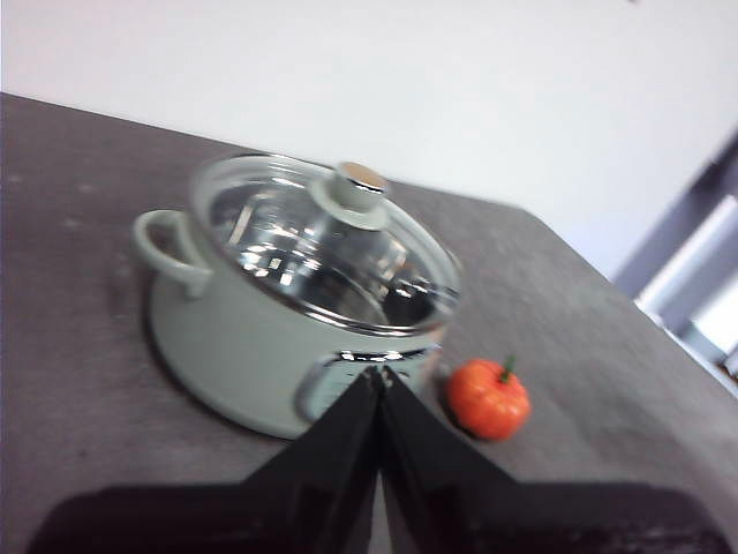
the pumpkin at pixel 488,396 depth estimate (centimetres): 51.5
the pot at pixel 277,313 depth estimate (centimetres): 34.5
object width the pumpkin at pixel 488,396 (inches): 3.3
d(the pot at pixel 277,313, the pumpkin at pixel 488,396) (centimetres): 26.1
